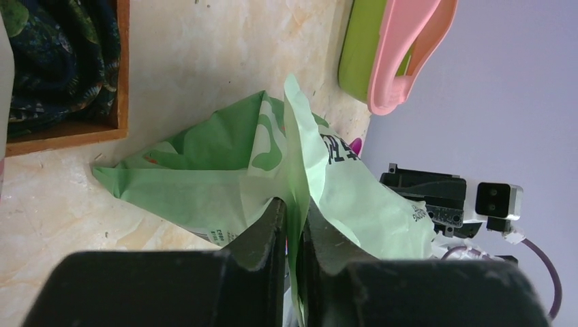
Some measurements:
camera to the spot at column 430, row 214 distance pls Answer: 36.9 cm, roughly.
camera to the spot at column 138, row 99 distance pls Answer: 22.7 cm, roughly.
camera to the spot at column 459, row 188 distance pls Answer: 36.2 cm, roughly.
